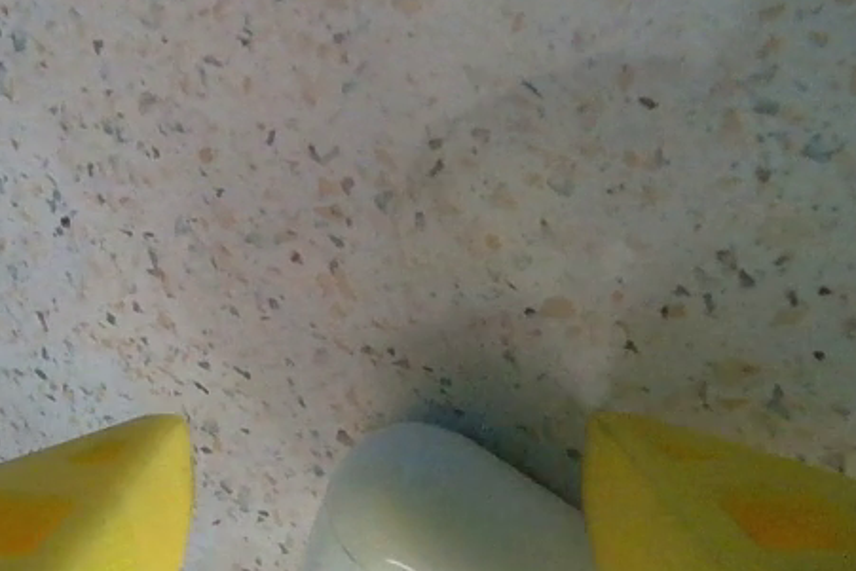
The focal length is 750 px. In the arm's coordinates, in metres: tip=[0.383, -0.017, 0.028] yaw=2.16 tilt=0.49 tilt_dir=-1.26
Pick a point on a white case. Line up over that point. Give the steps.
White case: at (439, 530)
Spot straight below the gripper: (443, 376)
Gap right in the picture: about 0.007 m
Gap up in the picture: about -0.011 m
Picture right, in the arm's axes = (cos(yaw), sin(yaw)) = (cos(2.16), sin(2.16)) = (-0.556, 0.831)
Picture up, in the arm's axes = (-sin(yaw), cos(yaw)) = (-0.831, -0.556)
Move = gap right * picture right + gap up * picture up = 0.007 * (-0.556, 0.831) + (-0.011) * (-0.831, -0.556) = (0.005, 0.012) m
Goal = tip + move = (0.383, -0.017) + (0.005, 0.012) = (0.388, -0.005) m
Distance to move = sqrt(0.005^2 + 0.012^2) = 0.013 m
Lined up before the move (within 0.02 m)? 0.013 < 0.02, so yes
